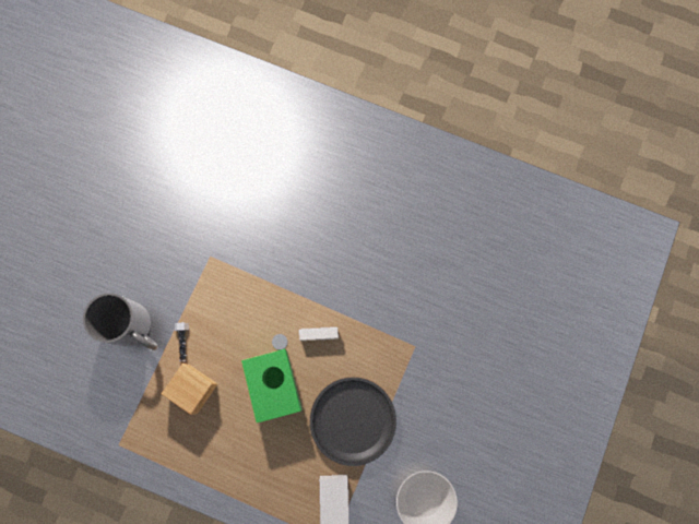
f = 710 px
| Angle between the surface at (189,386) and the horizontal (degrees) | 0 |
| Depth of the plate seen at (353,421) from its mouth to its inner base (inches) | 0.5 |
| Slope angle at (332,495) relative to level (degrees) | 0 |
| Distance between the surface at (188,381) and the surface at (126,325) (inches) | 5.8 |
